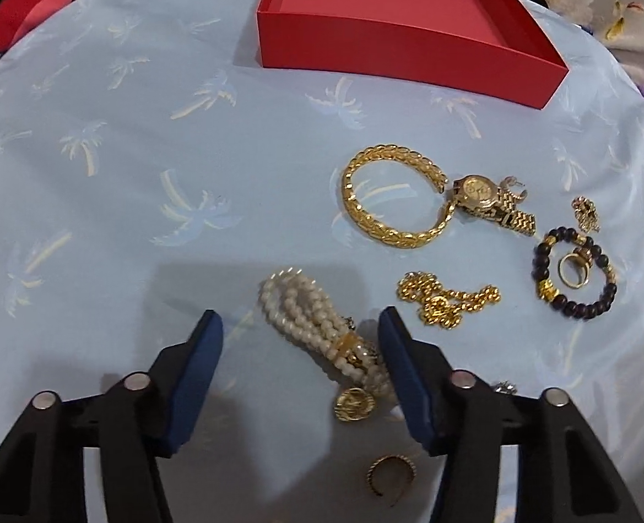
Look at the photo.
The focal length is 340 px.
[request] Tell me the distance from the camera to point 431,154.
A. 286mm
B. 76mm
C. 184mm
D. 118mm
[reply] C. 184mm
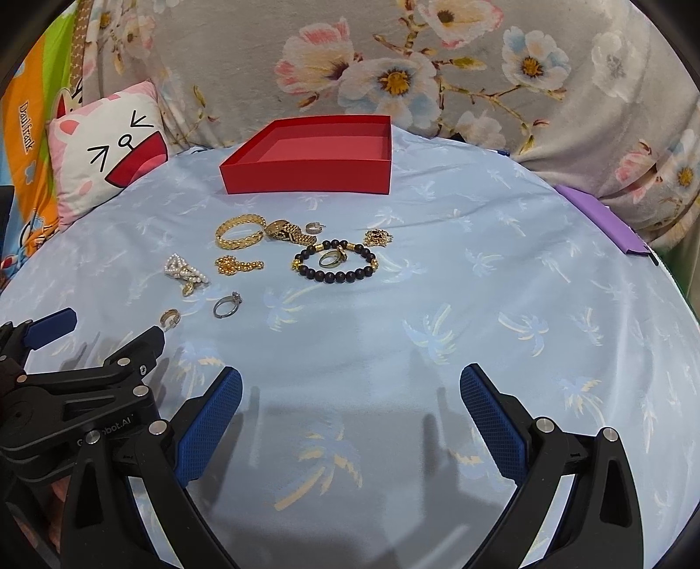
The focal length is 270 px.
[request] Tell me the distance from the camera to point 181,200.
A. 60mm
B. 197mm
C. 357mm
D. 108mm
[reply] C. 357mm
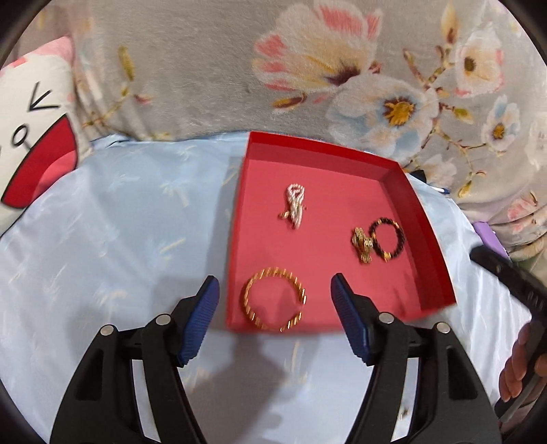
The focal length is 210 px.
[request] Tell me the distance from the camera to point 194,91.
A. 608mm
B. 278mm
[reply] B. 278mm
